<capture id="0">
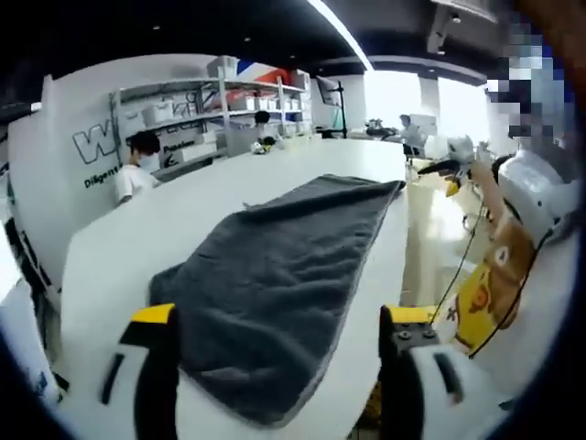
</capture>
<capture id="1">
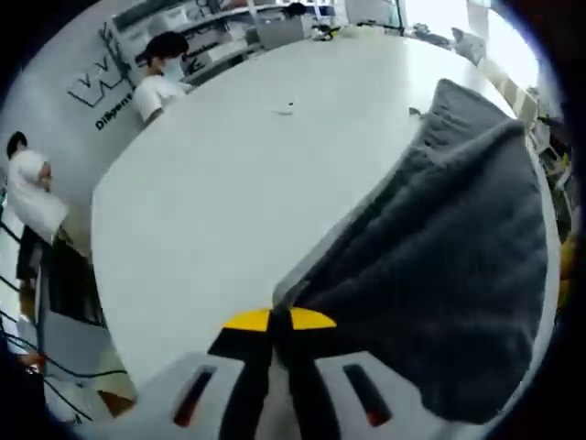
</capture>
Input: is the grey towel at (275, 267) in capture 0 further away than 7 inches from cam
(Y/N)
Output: Y.
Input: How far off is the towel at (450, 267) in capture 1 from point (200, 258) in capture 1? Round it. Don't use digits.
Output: Nine inches.
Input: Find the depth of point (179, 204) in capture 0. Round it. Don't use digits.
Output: Twenty-seven inches.
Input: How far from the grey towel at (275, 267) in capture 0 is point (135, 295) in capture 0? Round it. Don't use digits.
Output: Eleven inches.
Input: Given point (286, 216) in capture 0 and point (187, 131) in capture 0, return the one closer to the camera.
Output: Point (286, 216) in capture 0.
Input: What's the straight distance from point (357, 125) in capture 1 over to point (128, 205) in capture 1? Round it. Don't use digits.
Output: Seventeen inches.
